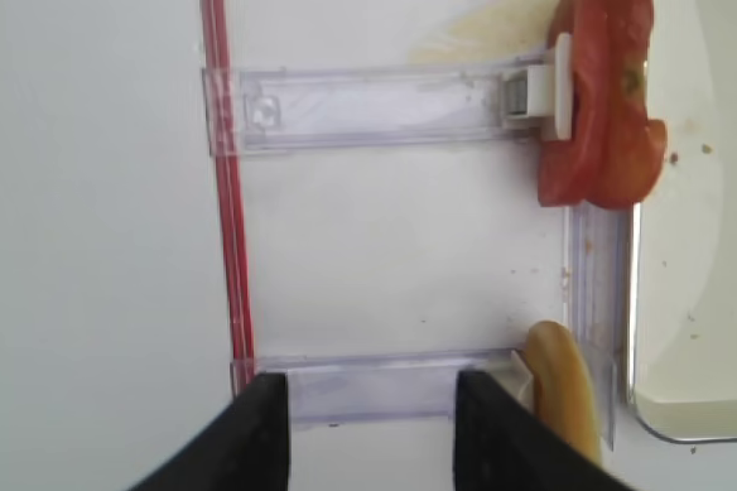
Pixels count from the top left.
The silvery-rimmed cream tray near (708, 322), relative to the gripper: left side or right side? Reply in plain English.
From the hand's current position, the silvery-rimmed cream tray near (708, 322) is to the right.
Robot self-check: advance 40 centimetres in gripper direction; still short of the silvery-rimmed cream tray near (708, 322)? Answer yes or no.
no
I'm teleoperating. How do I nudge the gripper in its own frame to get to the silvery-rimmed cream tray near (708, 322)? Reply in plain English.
In gripper coordinates, the offset from the fingertips to the silvery-rimmed cream tray near (708, 322) is 16.8 centimetres right, 6.4 centimetres down and 17.3 centimetres forward.
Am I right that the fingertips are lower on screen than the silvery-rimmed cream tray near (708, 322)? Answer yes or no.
Yes.
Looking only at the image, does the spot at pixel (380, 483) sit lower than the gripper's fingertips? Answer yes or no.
Yes.
